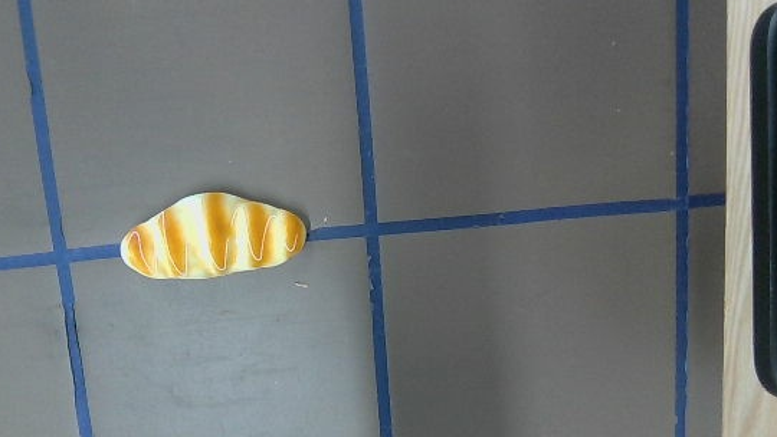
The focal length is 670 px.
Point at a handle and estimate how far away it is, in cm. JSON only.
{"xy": [769, 39], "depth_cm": 31.6}
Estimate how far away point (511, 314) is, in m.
0.521
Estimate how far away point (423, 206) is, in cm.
50.7
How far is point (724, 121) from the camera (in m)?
0.497
